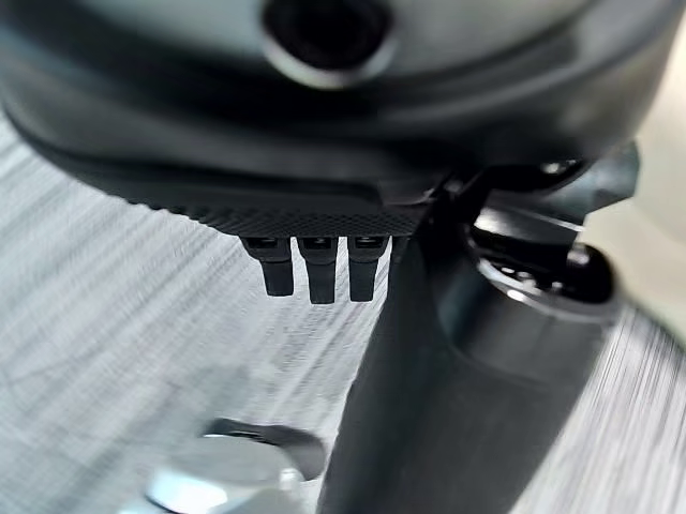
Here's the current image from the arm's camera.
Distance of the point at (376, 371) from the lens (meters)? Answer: Depth: 0.071 meters.
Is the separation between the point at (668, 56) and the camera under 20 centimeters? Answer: yes
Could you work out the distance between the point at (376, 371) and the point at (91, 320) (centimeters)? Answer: It's about 62.5 centimeters.
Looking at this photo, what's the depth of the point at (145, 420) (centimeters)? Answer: 49.1 centimeters, roughly.
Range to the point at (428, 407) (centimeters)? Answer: It's about 6.1 centimeters away.
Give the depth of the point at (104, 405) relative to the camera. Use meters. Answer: Estimated at 0.490 meters.
